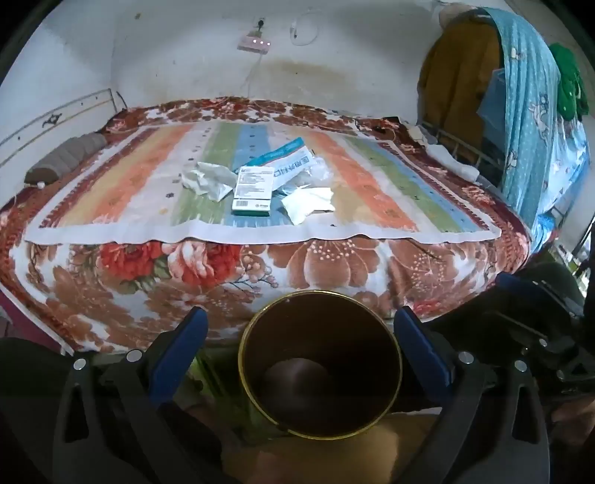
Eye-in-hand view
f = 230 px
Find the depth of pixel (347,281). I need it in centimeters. Approximately 40.0 centimeters.
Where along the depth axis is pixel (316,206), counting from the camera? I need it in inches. Approximately 17.5 inches.
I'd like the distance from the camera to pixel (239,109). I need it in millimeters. Approximately 1109 millimeters.
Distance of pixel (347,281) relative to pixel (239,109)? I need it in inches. Approximately 46.7 inches.
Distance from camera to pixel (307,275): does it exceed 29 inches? No.
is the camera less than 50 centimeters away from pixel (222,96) No.
